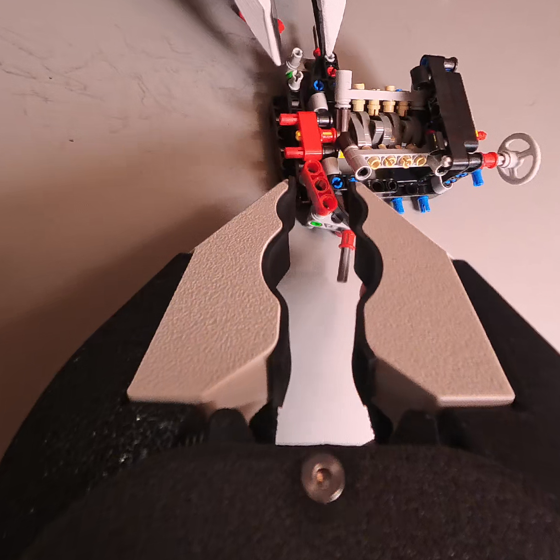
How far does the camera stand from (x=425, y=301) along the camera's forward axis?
0.08 metres

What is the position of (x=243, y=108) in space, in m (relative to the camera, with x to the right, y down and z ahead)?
(-0.018, -0.088, 0.178)

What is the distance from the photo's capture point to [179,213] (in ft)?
0.56

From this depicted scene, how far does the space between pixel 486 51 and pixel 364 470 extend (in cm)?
26.6

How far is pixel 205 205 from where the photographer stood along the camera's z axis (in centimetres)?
17.2

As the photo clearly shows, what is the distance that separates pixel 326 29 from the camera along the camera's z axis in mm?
143

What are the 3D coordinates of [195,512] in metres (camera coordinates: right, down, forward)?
(-0.010, 0.028, 0.054)

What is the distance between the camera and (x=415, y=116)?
0.16m

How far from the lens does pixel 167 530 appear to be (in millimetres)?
53

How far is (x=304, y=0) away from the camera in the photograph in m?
0.19

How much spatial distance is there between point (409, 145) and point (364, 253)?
8.6 centimetres

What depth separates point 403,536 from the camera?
0.160 ft

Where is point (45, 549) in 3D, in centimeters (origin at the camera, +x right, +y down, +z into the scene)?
(-2.7, 3.0, 5.3)

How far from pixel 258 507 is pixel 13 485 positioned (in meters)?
0.04

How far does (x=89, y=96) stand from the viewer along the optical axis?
0.17 m
